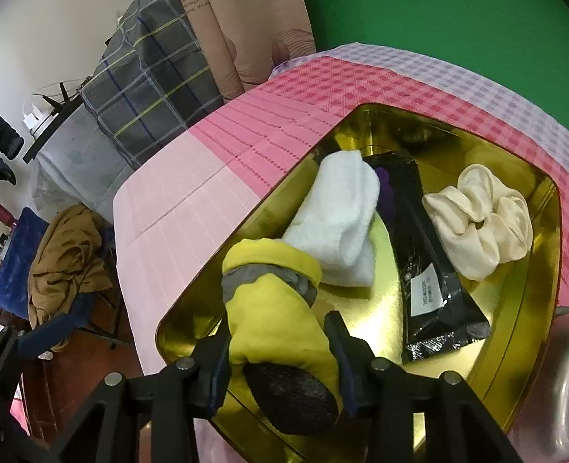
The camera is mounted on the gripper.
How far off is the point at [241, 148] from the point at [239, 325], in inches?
~9.2 in.
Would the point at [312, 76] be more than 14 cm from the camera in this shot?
Yes.
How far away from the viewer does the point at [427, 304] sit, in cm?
~10.8 cm.
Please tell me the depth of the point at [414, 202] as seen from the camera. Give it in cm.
~14.3 cm.
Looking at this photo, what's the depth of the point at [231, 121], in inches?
~13.0 in.
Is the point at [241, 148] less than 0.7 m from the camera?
Yes.
